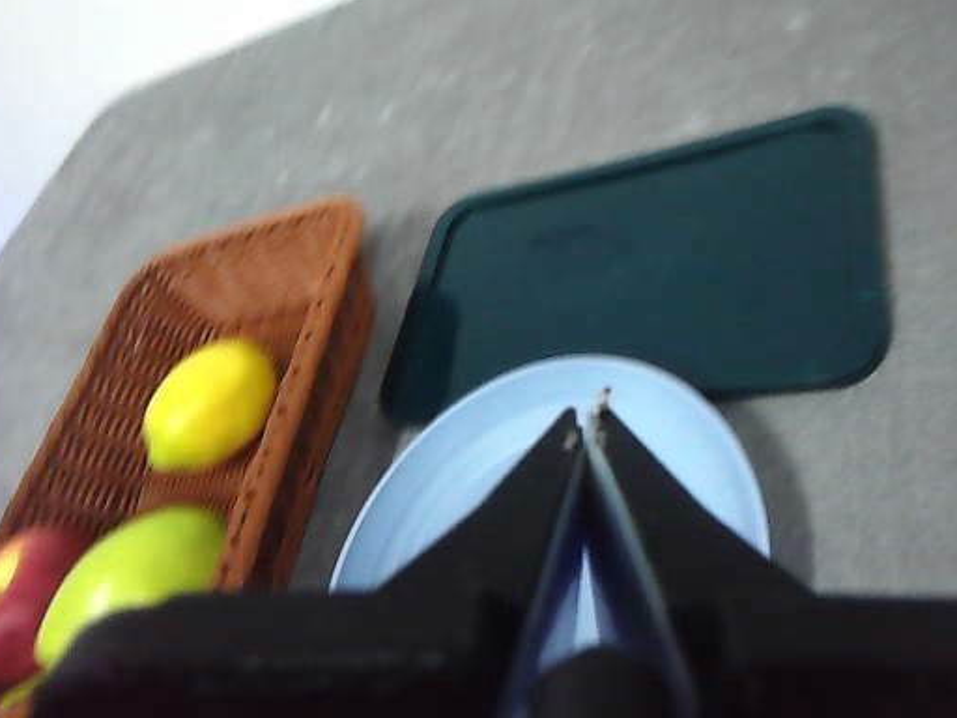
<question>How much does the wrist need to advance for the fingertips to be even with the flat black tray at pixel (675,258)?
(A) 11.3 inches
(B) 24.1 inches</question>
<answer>(A)</answer>
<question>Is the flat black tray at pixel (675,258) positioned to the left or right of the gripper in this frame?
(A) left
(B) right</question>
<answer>(B)</answer>
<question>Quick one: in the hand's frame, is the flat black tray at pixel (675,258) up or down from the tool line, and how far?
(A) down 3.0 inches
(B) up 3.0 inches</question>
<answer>(A)</answer>
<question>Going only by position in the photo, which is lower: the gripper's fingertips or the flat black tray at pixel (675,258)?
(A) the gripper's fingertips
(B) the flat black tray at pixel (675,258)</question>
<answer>(A)</answer>
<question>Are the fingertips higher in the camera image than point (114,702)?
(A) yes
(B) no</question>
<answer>(A)</answer>
